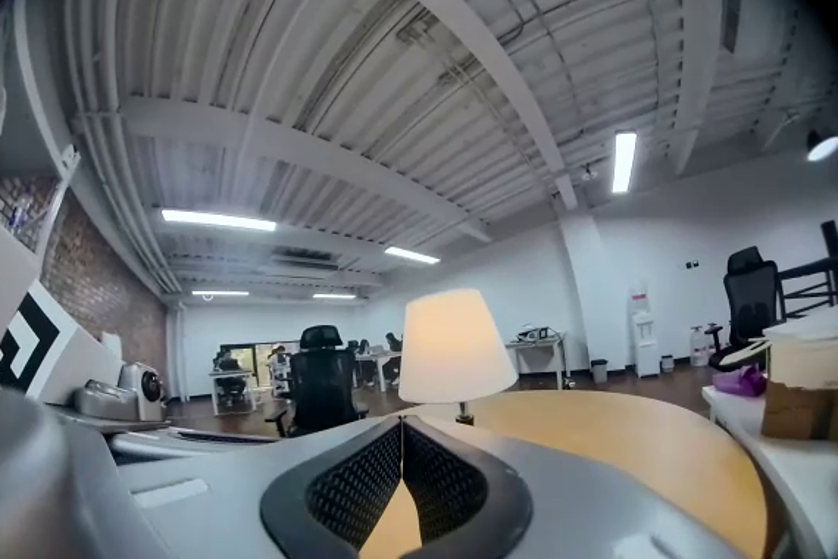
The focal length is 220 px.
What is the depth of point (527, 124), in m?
1.425
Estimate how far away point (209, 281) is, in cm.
402.2
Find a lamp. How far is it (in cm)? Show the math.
Pixel: (455, 349)
Edges: (456, 404), (465, 288)
Span in the image = √((465 − 456)² + (404 − 288)²) = 116 px
Physical span ≈ 17.9 cm
Distance = focal length × physical span ÷ span in the image = 220 × 17.9 ÷ 116 = 33.9 cm
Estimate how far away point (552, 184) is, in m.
2.774
